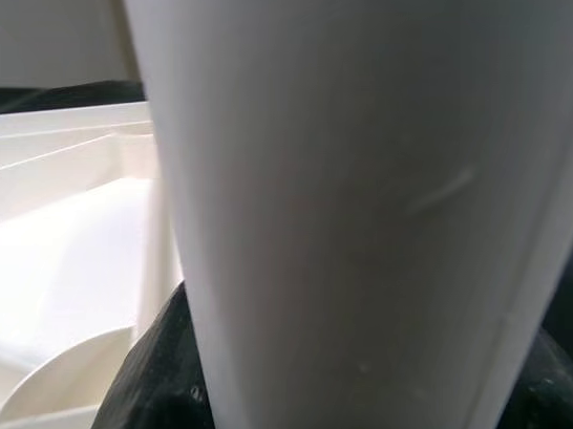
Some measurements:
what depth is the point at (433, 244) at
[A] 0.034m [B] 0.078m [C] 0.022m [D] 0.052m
[D]
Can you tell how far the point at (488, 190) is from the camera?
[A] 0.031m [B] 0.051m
[B]
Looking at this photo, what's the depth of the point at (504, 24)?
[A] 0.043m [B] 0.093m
[A]
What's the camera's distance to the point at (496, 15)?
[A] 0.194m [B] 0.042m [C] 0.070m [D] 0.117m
[B]
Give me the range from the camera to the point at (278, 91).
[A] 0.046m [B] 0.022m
[A]
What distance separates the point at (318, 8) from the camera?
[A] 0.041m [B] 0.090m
[A]
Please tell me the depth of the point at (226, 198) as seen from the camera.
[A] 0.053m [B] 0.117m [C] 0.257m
[A]
